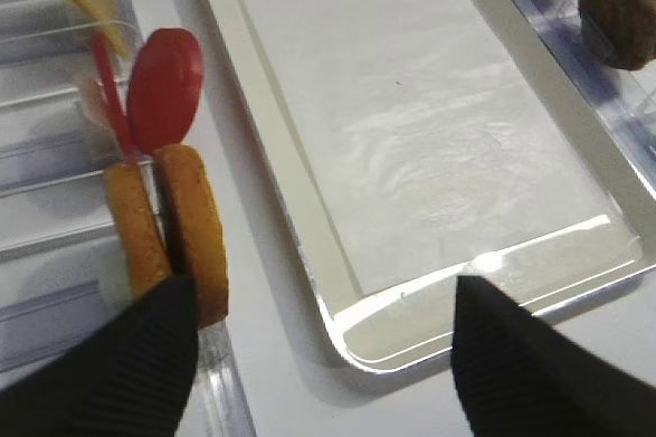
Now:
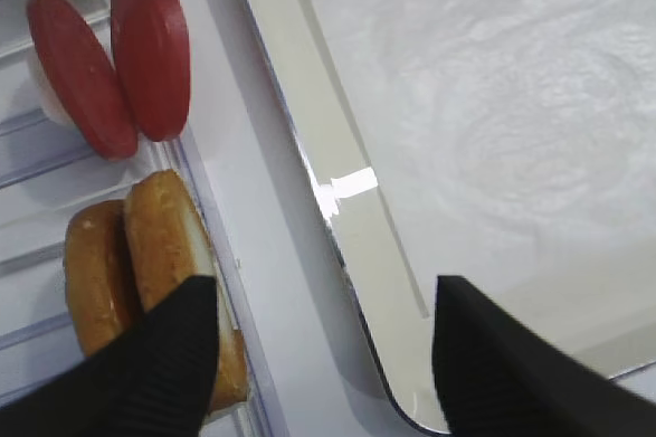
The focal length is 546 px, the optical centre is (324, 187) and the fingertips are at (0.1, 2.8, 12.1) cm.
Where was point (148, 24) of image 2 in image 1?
[174, 65]
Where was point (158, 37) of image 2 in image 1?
[180, 74]
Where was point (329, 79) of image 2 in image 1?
[288, 129]
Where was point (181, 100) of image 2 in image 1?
[189, 116]
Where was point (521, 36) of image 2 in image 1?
[422, 116]
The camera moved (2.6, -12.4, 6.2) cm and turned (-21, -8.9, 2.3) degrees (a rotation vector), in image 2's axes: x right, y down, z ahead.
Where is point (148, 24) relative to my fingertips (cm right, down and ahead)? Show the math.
In image 1: (174, 65)
Lens distortion: small
Without the rotation = (174, 65) rotated by (21, 8.9, -2.3) degrees = (236, -161)
Disparity in y = -161 - 24 = -185 px
Pixels from centre = -161 - 187 = -348 px
Depth = (focal length * move down - pixels from centre * move ahead) / disparity = (546 * (-12.4) - (-348) * 6.2) / (-185) = (-6770.4 - (-2157.6)) / (-185) = -4612.8 / (-185) = 24.9 cm
Right of the camera = (x - centre x) * depth / focal length = (148 - 324) * 24.9 / 546 = -8.0 cm
Down from the camera = (y - centre y) * depth / focal length = (24 - 187) * 24.9 / 546 = -7.4 cm
From the fingertips = (right, down, depth) - fingertips = (-8.0, -7.4, 24.9) - (0.1, 2.8, 12.1) = (-8.1, -10.2, 12.8) cm
Is that point where the fingertips would close? no
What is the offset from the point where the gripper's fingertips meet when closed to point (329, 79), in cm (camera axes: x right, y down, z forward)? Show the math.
In image 1: (288, 129)
Lens distortion: small
Without the rotation = (288, 129) rotated by (21, 8.9, -2.3) degrees = (368, -93)
Disparity in y = -93 - 79 = -172 px
Pixels from centre = -93 - 187 = -280 px
Depth = (focal length * move down - pixels from centre * move ahead) / disparity = (546 * (-12.4) - (-280) * 6.2) / (-172) = (-6770.4 - (-1736)) / (-172) = -5034.4 / (-172) = 29.3 cm
Right of the camera = (x - centre x) * depth / focal length = (329 - 324) * 29.3 / 546 = 0.3 cm
Down from the camera = (y - centre y) * depth / focal length = (79 - 187) * 29.3 / 546 = -5.8 cm
From the fingertips = (right, down, depth) - fingertips = (0.3, -5.8, 29.3) - (0.1, 2.8, 12.1) = (0.2, -8.6, 17.2) cm
Is that point where the fingertips would close? no
